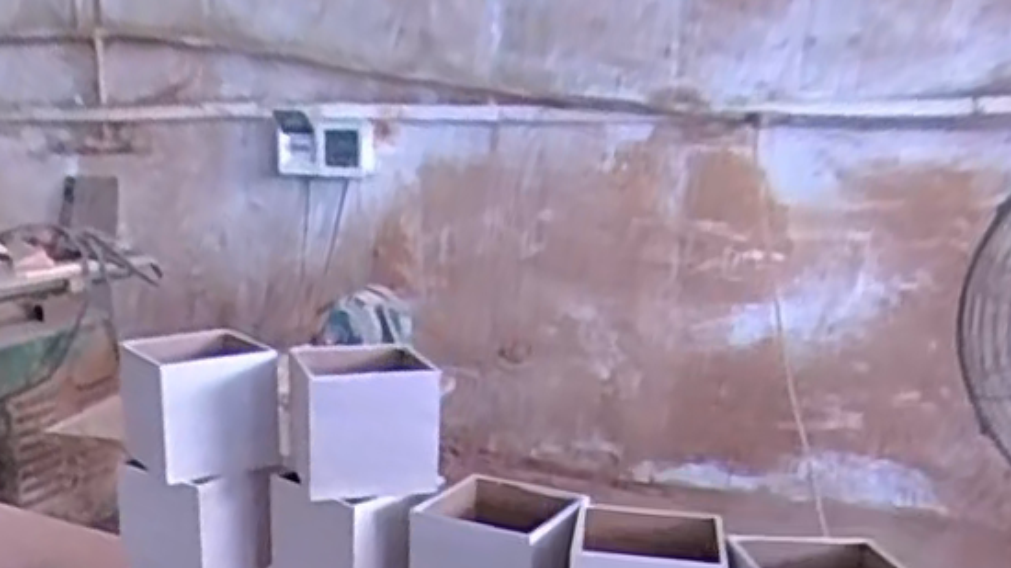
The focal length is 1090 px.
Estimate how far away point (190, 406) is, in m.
0.950
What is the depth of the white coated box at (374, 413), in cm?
95.2
